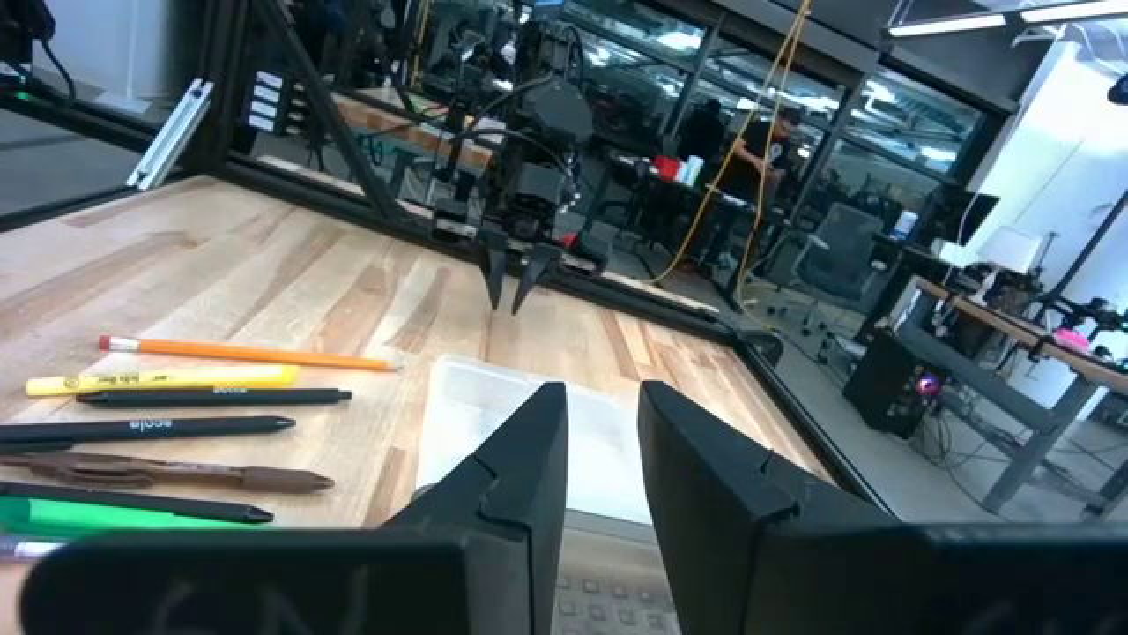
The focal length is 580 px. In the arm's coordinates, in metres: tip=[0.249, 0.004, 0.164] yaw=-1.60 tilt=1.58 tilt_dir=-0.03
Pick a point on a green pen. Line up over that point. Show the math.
Green pen: at (53, 519)
Going straight down, the gripper lands: below the image
Offset right in the image: about -0.175 m
Offset up in the image: about 0.096 m
Image right, in the arm's axes = (cos(yaw), sin(yaw)) = (cos(-1.60), sin(-1.60)) = (-0.029, -1.000)
Image up, in the arm's axes = (-sin(yaw), cos(yaw)) = (1.000, -0.029)
Move = offset right * image right + offset up * image up = -0.175 * (-0.029, -1.000) + 0.096 * (1.000, -0.029) = (0.101, 0.172) m
New position = tip + move = (0.249, 0.004) + (0.101, 0.172) = (0.350, 0.176) m
Distance to move = sqrt(0.101^2 + 0.172^2) = 0.199 m
Lined up already (within 0.02 m)? 0.199 >= 0.02, so no
